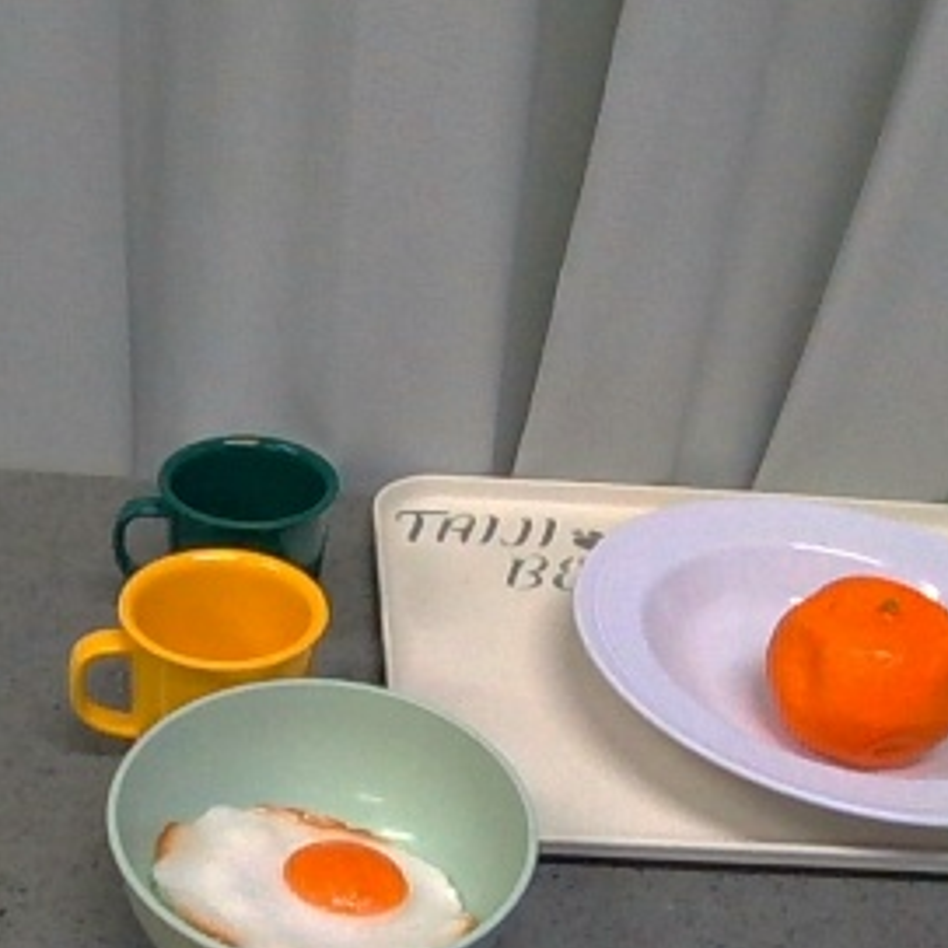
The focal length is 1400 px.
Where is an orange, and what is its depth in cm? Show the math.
Pixel: (872, 666)
Opposite edges: (836, 761), (896, 582)
Size in the image = √((896 - 836)² + (761 - 582)²) = 189 px
Actual size ≈ 7.5 cm
Distance from the camera = focal length × actual size / size in the image = 1400 × 7.5 / 189 = 55.6 cm
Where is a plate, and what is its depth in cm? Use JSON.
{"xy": [683, 592], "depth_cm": 63.8}
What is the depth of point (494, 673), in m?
0.600
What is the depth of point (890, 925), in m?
0.489
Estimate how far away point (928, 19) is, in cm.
57.1
